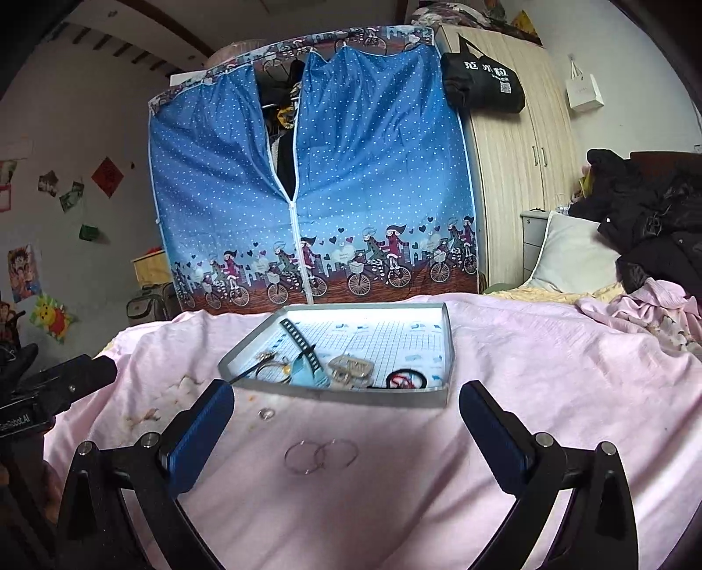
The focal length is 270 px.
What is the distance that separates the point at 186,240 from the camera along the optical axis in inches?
44.44

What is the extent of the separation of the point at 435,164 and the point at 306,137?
54.4 centimetres

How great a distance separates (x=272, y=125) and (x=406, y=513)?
1358 millimetres

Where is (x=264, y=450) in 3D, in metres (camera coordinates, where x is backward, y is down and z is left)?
(-0.264, 0.164, 0.093)

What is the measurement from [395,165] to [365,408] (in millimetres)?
948

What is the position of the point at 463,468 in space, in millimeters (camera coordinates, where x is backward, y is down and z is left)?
(-190, 145, -103)

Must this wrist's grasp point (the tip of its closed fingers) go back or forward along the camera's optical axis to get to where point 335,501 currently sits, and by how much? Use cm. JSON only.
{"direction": "forward", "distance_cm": 6.3}

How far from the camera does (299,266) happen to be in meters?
1.122

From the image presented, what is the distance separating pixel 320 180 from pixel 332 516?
1.102m

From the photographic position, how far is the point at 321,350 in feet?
1.500

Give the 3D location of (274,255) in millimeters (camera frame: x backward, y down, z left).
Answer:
(-1114, -210, 308)

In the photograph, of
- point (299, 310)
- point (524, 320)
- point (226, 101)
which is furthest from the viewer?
point (226, 101)

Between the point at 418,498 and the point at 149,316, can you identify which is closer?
the point at 418,498

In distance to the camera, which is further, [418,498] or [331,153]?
[331,153]

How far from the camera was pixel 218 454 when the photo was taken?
25.7 centimetres

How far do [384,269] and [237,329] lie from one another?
0.686m

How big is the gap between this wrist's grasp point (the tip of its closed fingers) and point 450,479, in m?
0.156

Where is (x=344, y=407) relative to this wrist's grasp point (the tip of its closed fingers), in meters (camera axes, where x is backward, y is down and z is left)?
(-0.193, 0.092, 0.004)

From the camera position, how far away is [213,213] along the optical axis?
1.075 m

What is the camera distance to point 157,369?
419mm

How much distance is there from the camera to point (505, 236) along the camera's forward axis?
108.3cm

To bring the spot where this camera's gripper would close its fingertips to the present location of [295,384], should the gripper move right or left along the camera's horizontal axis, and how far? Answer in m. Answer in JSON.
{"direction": "left", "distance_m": 0.068}

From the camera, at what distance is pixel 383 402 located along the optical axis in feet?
1.002

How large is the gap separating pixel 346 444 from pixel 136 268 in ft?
6.046

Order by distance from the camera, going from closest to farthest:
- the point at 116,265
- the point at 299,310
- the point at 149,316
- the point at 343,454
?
the point at 343,454 < the point at 299,310 < the point at 149,316 < the point at 116,265

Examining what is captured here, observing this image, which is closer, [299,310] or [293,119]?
[299,310]

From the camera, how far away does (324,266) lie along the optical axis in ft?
3.652
